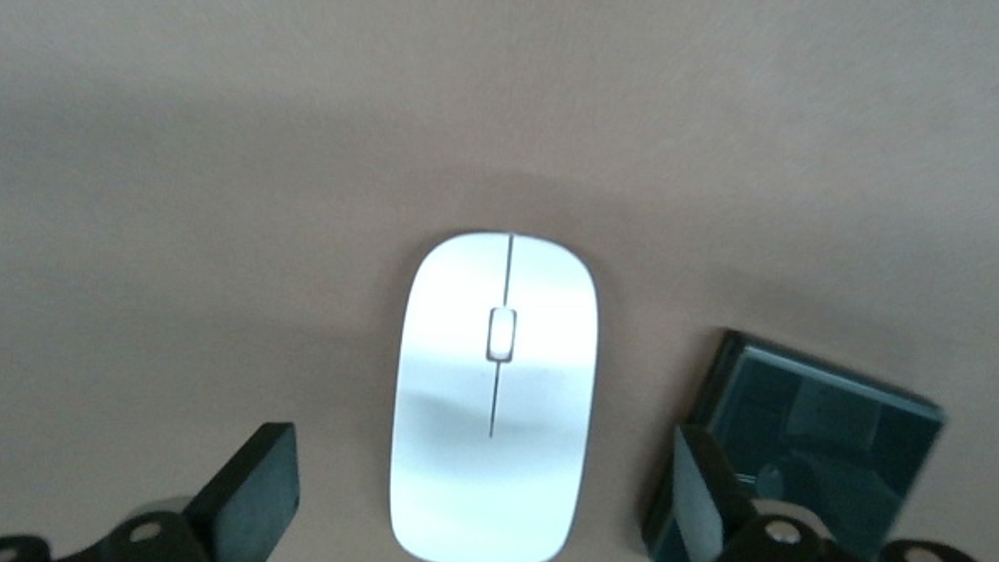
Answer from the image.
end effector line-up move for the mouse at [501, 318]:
right 0.3 cm, then up 3.6 cm
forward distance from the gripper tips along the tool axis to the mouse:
1.5 cm
